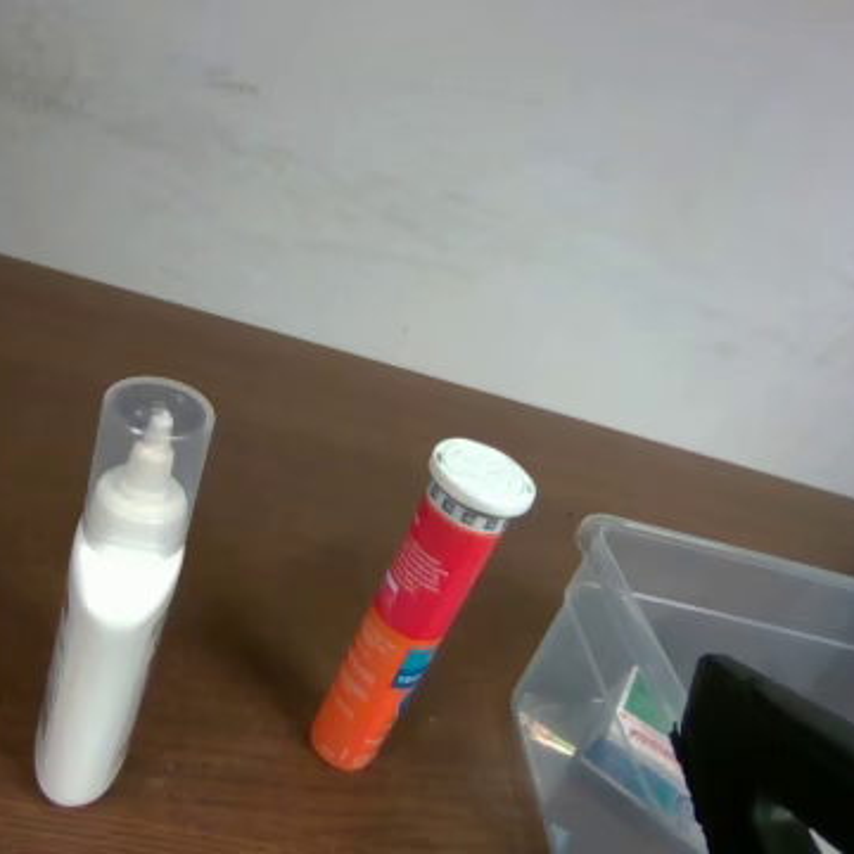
Say how far the tool tip is from the container located at <677, 596>. I need it in cm. Tell me briefly. Answer: The distance separating the container located at <677, 596> from the fingertips is 28.1 centimetres.
fingertips to the white bottle located at <160, 416> under 7 centimetres? Answer: No
